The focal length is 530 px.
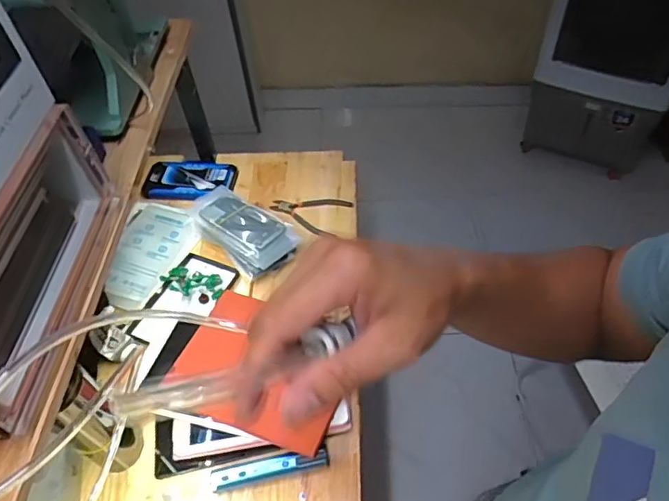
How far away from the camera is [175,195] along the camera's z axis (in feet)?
3.375

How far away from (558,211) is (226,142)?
1.239 metres

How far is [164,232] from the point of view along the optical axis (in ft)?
3.186

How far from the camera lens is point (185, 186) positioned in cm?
103.0

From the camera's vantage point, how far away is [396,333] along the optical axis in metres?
0.250

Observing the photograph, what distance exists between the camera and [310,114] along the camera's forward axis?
2.095 m

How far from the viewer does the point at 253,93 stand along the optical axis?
1972 millimetres

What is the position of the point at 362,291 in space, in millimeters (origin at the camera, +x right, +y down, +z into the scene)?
(13, 19, 240)

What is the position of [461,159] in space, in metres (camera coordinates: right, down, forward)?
(0.445, -0.317, 1.819)

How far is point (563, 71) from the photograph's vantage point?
146.1 cm

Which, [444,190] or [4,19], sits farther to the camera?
[444,190]

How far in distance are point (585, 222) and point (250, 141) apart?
127.6 centimetres

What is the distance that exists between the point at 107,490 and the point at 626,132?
160.6cm

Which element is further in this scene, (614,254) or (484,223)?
(484,223)

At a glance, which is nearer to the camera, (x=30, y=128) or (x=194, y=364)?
(x=30, y=128)

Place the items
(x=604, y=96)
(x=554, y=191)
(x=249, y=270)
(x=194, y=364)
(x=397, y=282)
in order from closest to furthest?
(x=397, y=282) → (x=194, y=364) → (x=249, y=270) → (x=604, y=96) → (x=554, y=191)

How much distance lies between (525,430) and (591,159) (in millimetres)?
931

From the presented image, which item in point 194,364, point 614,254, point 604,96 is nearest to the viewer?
point 614,254

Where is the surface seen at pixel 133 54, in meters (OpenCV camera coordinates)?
(-0.265, -0.260, 0.723)

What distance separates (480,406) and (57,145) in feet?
3.973

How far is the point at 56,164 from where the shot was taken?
1.770 feet

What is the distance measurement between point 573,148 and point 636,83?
0.333m

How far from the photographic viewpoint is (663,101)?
142.9 centimetres
